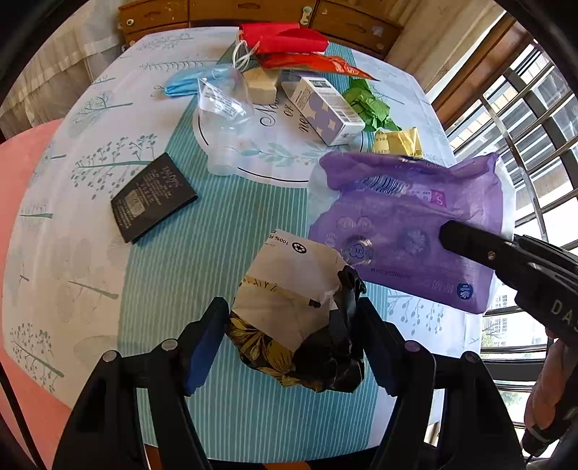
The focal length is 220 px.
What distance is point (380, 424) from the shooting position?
15.0 cm

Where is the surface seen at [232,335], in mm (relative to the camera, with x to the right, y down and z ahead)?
(-27, 45, 102)

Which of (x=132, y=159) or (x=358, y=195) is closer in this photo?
(x=358, y=195)

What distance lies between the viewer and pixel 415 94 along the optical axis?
32.3cm

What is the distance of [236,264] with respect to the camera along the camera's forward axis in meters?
0.168

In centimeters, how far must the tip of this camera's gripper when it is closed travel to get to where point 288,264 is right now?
3.7

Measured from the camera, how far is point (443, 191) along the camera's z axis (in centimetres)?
10.4

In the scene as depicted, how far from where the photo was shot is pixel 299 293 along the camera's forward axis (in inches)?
3.64

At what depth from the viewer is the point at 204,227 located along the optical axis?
0.559 feet

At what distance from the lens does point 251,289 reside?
97 mm

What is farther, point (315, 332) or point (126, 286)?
point (126, 286)

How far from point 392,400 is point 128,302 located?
0.828ft

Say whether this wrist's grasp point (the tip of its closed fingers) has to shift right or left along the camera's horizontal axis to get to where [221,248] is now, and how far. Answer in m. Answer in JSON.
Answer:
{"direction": "left", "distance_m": 0.051}

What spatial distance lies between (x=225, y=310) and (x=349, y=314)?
0.060m

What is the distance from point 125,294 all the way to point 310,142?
0.741 ft

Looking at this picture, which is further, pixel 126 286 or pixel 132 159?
pixel 132 159

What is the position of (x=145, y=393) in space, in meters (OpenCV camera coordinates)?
(-0.115, 0.121, 0.122)

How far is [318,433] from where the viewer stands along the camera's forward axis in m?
0.140

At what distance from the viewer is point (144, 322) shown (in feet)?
0.458

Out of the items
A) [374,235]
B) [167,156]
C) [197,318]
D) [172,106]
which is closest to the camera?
[374,235]

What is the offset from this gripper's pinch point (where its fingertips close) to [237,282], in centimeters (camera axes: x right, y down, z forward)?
(-3.8, -0.6, 3.4)

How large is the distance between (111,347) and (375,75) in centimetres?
54.1

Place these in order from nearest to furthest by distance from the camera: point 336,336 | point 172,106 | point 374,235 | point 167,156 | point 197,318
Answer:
point 336,336 < point 374,235 < point 197,318 < point 167,156 < point 172,106

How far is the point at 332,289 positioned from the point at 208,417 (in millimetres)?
147

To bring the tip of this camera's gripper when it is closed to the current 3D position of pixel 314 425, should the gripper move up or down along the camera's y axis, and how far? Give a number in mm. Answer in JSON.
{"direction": "down", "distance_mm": 118}

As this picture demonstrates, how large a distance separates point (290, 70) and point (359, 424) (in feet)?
1.251

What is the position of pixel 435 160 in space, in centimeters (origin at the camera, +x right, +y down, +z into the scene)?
(22.0, -12.5, 26.3)
